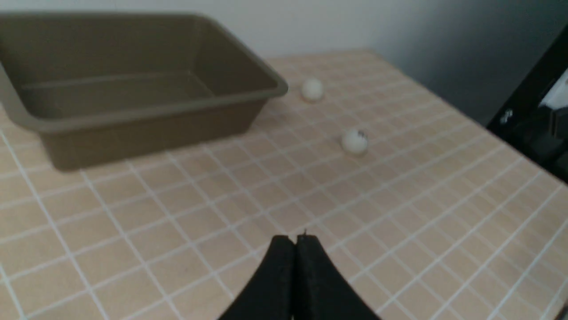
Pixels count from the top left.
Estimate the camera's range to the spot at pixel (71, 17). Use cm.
47.9 centimeters
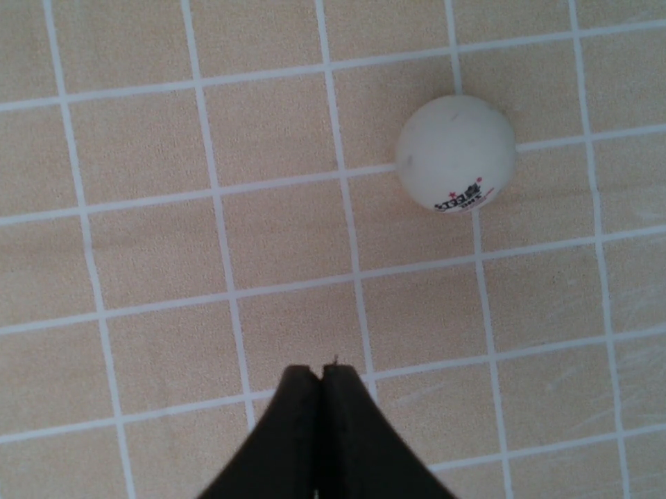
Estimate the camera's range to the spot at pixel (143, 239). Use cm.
22.5 centimeters
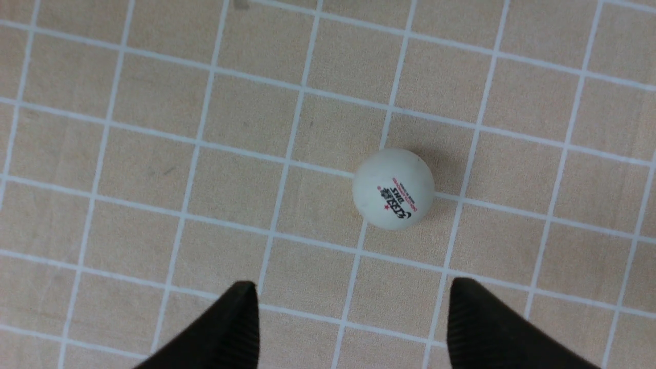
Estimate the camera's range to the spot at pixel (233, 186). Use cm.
24.8 centimeters
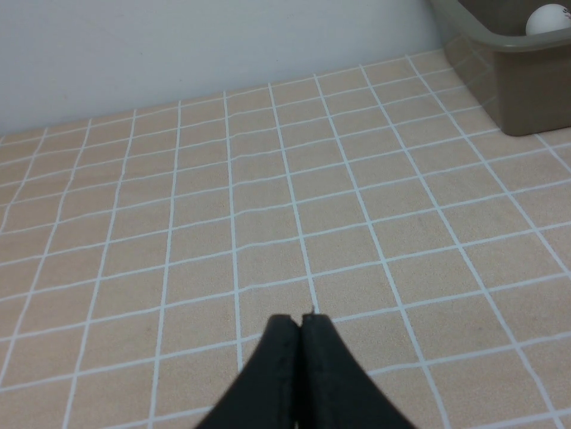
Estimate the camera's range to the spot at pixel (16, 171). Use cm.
50.7 centimeters
